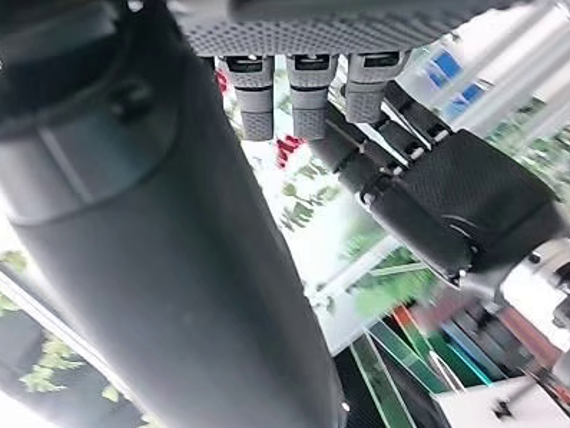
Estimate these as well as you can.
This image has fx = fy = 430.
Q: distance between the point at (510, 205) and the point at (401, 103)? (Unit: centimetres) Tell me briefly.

The real-world distance between the point at (510, 205) and the point at (401, 103) is approximately 9.9 cm.

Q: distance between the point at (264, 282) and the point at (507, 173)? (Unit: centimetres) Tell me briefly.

The real-world distance between the point at (264, 282) and the point at (507, 173) is approximately 26.0 cm.

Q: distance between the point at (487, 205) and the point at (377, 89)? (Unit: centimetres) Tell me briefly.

The real-world distance between the point at (487, 205) and the point at (377, 89) is approximately 17.1 cm.

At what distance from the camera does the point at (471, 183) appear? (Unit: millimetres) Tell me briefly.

The range from the camera to the point at (471, 183) is 293 mm.

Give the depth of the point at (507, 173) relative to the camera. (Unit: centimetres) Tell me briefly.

The z-distance from the camera to the point at (507, 173) is 29.2 cm.

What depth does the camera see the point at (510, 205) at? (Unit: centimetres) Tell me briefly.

From where the picture was taken, the point at (510, 205) is about 28.5 cm away.

